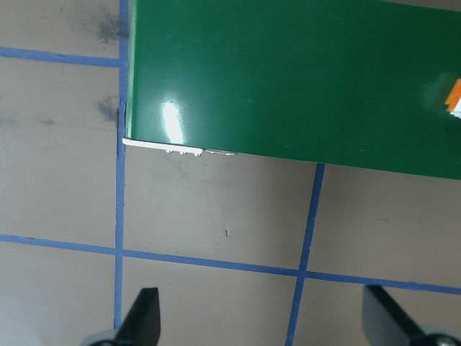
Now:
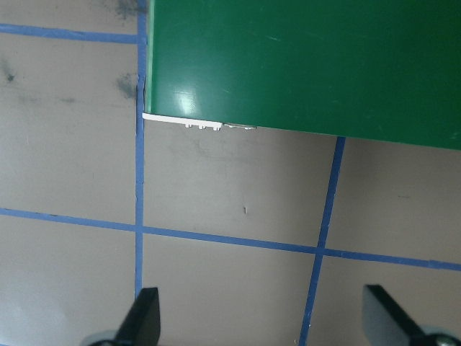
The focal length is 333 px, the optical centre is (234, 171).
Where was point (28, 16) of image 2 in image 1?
[7, 37]
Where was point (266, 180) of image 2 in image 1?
[248, 203]
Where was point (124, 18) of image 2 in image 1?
[105, 42]
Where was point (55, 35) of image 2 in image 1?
[34, 57]
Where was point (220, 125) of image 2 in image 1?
[200, 151]
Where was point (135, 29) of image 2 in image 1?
[116, 52]
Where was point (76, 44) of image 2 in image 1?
[57, 66]
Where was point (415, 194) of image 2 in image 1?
[394, 218]
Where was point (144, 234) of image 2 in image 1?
[124, 257]
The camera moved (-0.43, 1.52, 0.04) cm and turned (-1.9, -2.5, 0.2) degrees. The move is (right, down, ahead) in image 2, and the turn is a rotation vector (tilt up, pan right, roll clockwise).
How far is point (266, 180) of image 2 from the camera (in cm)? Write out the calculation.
Same point in image 1: (248, 203)
Lens distortion: small
Without the rotation = (248, 203) rotated by (1.9, 2.5, -0.2) degrees = (263, 192)
Shift in y = 192 − 180 = 12 px
Pixels from centre = 192 − 171 = 21 px
Depth = (focal length × move down − pixels from centre × move ahead) ÷ shift = (333 × 1.52 − 21 × 0.04) ÷ 12 = (506.16 − 0.84) ÷ 12 = 505.32 ÷ 12 = 42.1 cm
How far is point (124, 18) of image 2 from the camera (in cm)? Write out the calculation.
Same point in image 1: (105, 42)
Lens distortion: small
Without the rotation = (105, 42) rotated by (1.9, 2.5, -0.2) degrees = (119, 32)
Shift in y = 32 − 18 = 14 px
Pixels from centre = 32 − 171 = -139 px
Depth = (focal length × move down − pixels from centre × move ahead) ÷ shift = (333 × 1.52 − (-139) × 0.04) ÷ 14 = (506.16 − (-5.56)) ÷ 14 = 511.72 ÷ 14 = 36.6 cm
